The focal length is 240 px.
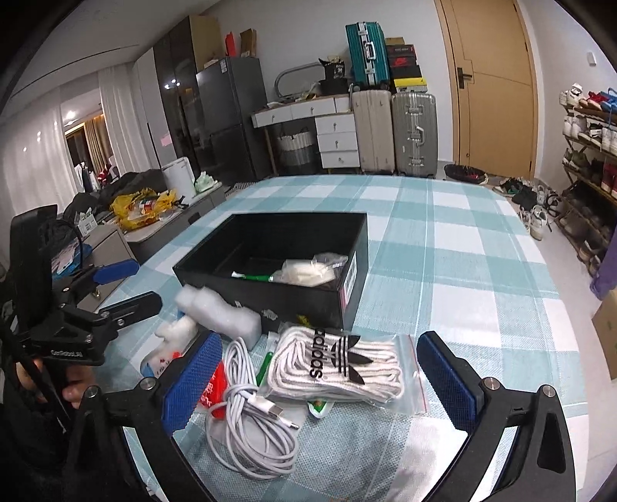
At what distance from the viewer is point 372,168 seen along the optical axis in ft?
6.03

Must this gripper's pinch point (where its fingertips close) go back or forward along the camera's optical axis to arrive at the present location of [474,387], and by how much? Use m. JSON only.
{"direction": "back", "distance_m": 0.068}

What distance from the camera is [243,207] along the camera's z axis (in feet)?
1.70

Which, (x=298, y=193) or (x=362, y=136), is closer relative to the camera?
(x=298, y=193)

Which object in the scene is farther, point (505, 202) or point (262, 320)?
point (505, 202)

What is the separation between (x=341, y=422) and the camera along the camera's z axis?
0.15 m

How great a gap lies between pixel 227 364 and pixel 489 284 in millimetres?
287

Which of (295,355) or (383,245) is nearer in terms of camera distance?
(295,355)

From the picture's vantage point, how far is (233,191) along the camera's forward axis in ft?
7.33

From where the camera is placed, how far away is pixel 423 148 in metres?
1.53

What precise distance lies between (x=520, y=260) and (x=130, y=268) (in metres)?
0.50

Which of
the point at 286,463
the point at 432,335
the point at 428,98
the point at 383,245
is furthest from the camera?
the point at 428,98

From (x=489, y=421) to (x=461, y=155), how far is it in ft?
8.12

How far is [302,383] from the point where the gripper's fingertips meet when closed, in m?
0.04

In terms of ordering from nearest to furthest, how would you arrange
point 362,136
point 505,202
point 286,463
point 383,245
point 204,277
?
point 286,463
point 204,277
point 383,245
point 505,202
point 362,136

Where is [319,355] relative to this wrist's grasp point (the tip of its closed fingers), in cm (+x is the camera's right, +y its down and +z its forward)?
(-0.1, 2.3, 2.6)

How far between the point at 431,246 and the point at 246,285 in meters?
0.24

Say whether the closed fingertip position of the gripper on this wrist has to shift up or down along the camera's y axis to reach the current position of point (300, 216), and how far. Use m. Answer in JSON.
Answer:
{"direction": "up", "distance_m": 0.094}

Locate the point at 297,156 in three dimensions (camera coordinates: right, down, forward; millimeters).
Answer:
(-203, -1013, 1986)

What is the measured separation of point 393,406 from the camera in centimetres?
15.0

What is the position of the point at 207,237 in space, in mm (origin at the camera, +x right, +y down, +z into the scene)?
(-133, -36, 256)

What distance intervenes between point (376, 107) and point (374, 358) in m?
1.88

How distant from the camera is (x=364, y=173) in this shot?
1892 mm

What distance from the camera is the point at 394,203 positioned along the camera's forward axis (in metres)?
0.42

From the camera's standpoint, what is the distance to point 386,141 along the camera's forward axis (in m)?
1.63

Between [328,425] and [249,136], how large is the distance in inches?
96.89

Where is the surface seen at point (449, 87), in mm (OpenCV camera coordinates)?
(1169, -1623, 1424)
